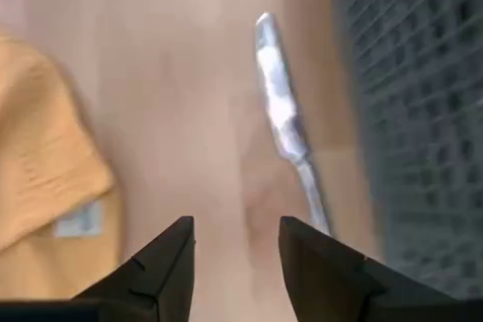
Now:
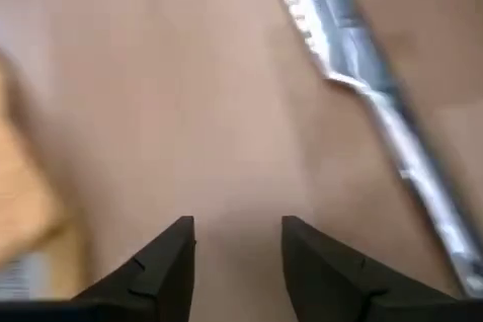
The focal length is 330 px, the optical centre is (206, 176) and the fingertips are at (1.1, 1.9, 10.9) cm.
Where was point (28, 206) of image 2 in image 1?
[97, 175]
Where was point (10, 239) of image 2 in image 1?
[87, 193]
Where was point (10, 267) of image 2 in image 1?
[85, 208]
